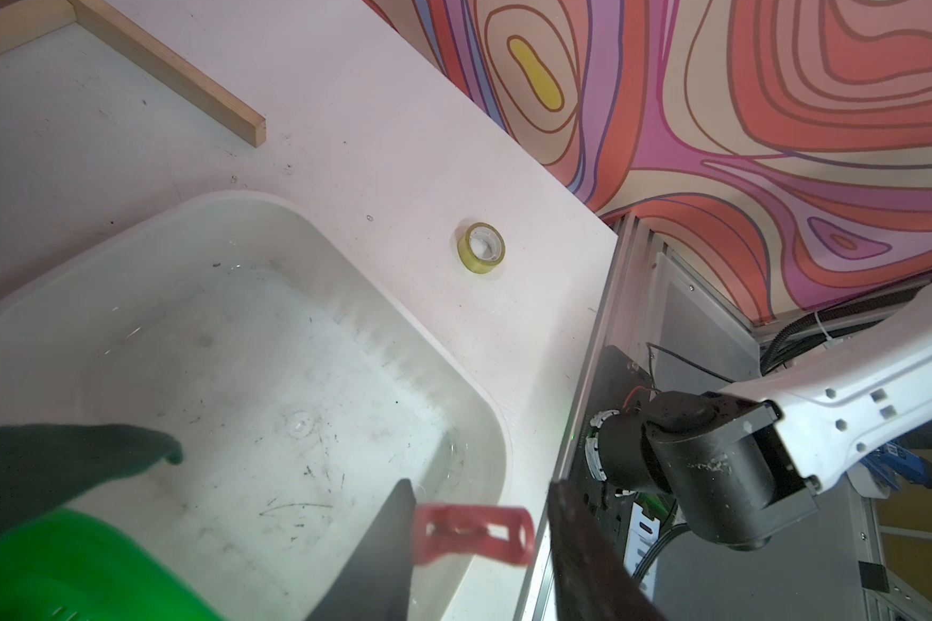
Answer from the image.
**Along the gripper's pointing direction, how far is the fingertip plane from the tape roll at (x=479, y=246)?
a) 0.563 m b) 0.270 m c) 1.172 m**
b) 0.270 m

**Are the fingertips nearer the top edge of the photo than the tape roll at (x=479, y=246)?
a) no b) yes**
a) no

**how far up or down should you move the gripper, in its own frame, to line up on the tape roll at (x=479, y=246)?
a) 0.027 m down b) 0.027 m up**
a) 0.027 m down

